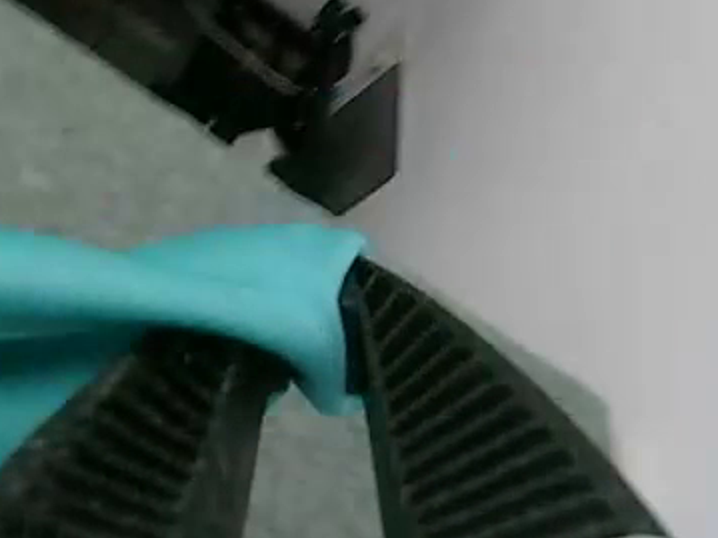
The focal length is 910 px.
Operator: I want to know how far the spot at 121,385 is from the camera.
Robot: Close to 10.6 cm.
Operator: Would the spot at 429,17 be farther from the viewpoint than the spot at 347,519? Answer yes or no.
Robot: yes
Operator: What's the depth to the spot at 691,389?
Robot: 67.4 cm from the camera.
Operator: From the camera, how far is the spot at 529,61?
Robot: It's about 97.7 cm away.
